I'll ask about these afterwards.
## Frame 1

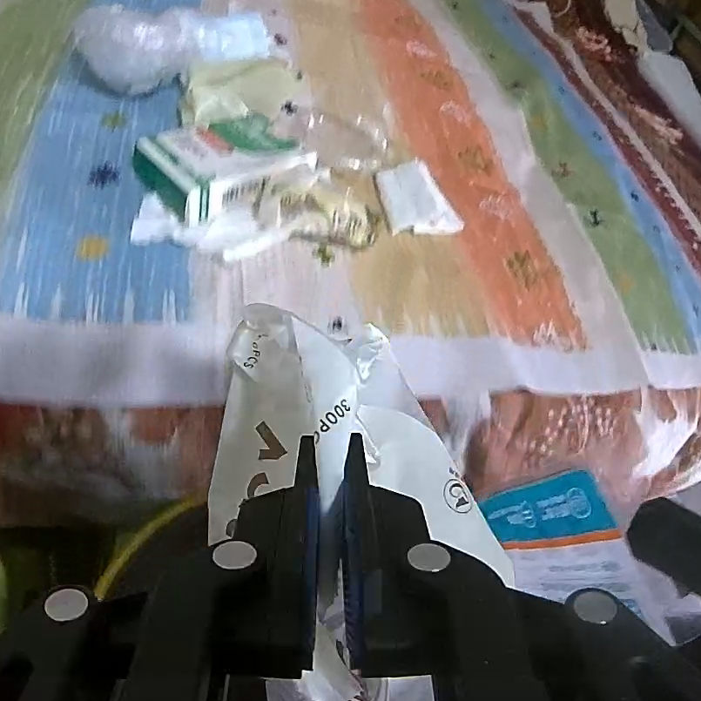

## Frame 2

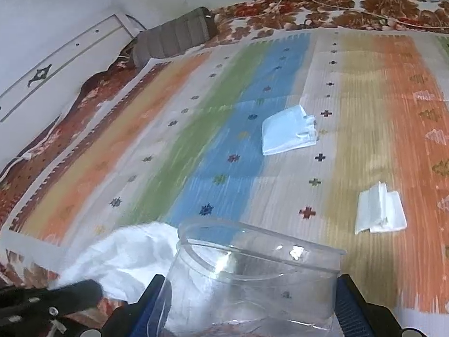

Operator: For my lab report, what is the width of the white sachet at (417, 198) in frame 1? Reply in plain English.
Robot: Somewhere near 4.7 cm.
